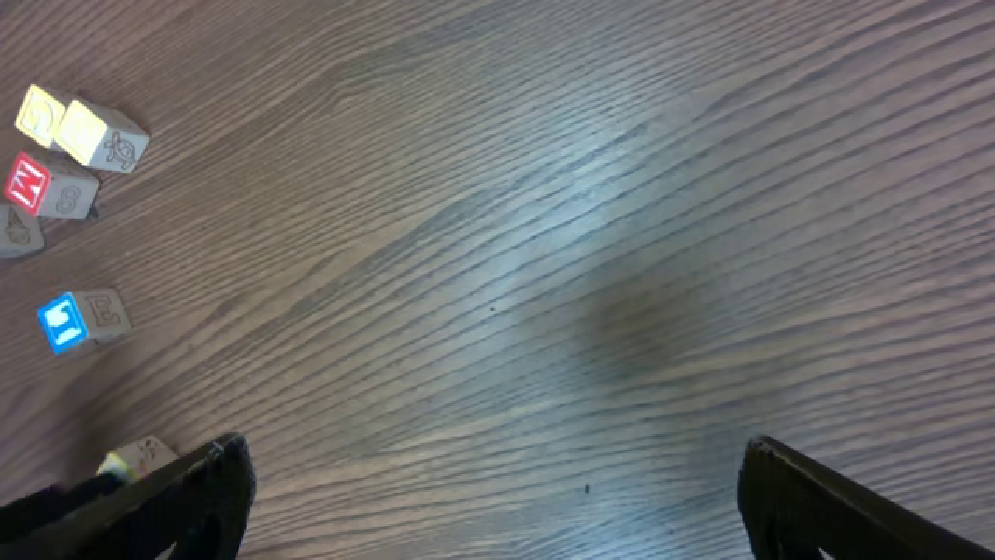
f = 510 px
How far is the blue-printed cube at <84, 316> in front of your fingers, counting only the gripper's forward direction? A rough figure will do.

Around 20 cm

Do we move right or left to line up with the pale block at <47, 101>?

Left

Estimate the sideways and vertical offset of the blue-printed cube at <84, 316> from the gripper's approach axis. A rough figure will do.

Left 25 cm / down 8 cm

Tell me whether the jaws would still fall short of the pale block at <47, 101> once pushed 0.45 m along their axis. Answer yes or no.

No

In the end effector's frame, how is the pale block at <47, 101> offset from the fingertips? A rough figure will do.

Left 27 cm / up 4 cm / forward 25 cm

